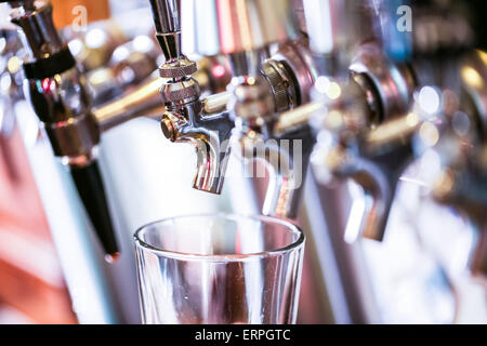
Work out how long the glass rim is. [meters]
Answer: 0.087 metres
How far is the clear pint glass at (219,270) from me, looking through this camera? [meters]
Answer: 0.551 metres
